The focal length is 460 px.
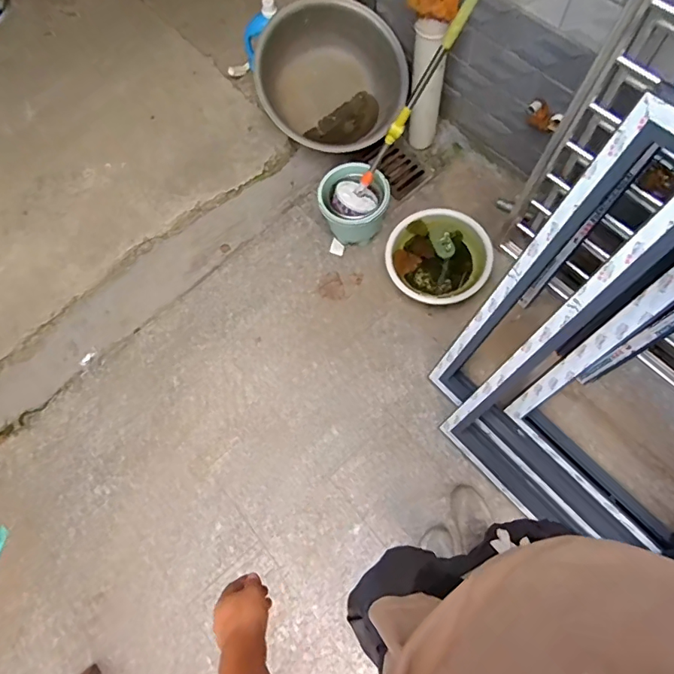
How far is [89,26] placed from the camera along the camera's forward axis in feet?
7.112

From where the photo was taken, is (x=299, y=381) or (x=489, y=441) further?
(x=299, y=381)

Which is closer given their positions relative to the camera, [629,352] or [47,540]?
[629,352]

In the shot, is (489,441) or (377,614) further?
(489,441)

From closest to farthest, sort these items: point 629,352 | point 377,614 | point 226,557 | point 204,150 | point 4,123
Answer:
point 377,614, point 629,352, point 226,557, point 204,150, point 4,123

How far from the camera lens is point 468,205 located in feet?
5.867

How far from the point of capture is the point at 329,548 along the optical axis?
1.417m

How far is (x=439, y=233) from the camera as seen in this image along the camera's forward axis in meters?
1.652

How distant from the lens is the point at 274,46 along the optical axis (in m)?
1.770

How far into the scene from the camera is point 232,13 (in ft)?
7.344

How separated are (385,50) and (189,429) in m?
1.624

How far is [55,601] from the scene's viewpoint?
1436 mm

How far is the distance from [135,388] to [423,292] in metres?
1.080

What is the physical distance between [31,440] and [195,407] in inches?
23.34

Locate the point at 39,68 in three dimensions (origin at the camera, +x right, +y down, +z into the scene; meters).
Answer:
(-1.394, -1.256, 2.134)

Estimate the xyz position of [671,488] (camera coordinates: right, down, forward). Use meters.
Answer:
(1.022, 0.463, 1.393)

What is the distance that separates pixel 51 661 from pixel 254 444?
2.916 ft

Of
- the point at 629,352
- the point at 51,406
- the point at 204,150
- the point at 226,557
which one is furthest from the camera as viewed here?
the point at 204,150

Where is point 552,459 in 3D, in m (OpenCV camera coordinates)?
(0.664, 0.379, 1.403)

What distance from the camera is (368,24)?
1757 millimetres

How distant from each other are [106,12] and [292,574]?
2.595m

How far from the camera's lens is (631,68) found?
1019mm

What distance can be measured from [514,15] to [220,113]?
3.967 ft
